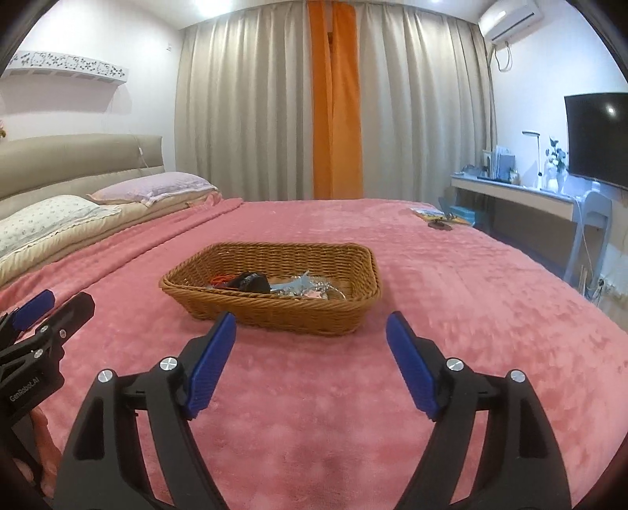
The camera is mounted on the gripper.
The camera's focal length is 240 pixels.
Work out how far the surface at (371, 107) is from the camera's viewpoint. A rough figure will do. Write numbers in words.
Seventy inches.

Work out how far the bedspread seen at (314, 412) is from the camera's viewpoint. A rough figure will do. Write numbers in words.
Seven inches.

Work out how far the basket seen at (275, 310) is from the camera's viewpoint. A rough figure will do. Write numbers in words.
Ten inches.

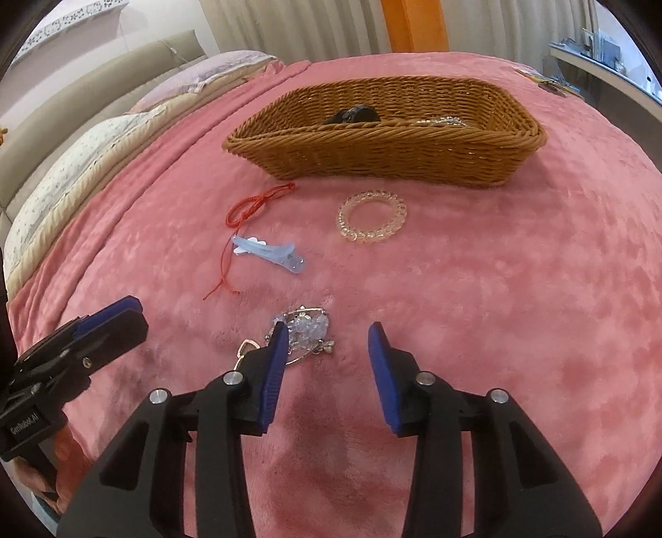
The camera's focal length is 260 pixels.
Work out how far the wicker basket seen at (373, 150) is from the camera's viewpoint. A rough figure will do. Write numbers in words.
Seven inches.

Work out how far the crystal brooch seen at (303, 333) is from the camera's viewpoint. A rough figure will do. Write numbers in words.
Six inches.

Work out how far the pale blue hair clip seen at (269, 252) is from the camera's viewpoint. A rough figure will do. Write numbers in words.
Seven inches.

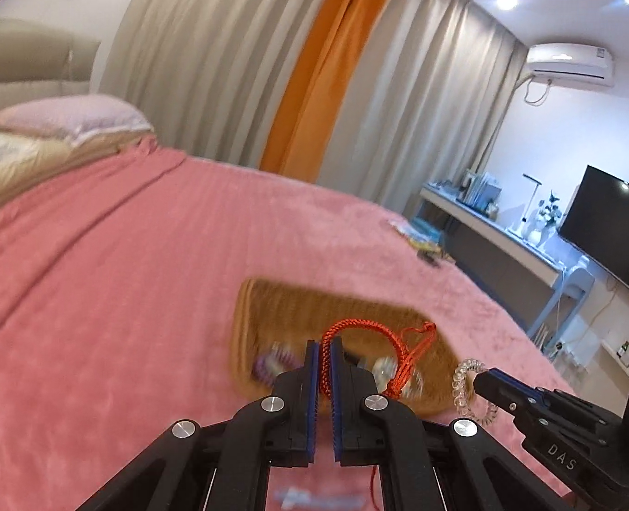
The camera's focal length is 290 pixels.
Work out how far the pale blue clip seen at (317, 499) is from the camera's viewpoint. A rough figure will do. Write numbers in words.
Seven inches.

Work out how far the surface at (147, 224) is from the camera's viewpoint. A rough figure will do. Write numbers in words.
Twenty inches.

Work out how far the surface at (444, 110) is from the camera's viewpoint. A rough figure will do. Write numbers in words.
Seventy-six inches.

